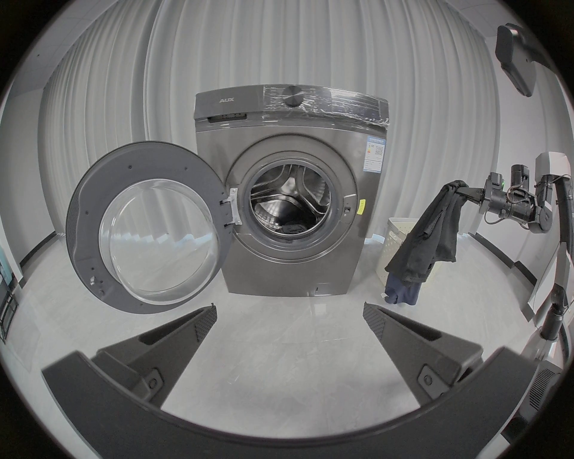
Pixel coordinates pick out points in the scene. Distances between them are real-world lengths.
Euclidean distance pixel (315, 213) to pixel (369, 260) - 21 inches
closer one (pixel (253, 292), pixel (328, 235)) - Pixel (328, 235)
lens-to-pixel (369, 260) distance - 39 inches
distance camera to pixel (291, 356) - 19 inches
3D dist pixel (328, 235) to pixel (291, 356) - 19 inches
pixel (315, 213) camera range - 33 inches
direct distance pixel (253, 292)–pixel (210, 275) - 15 inches
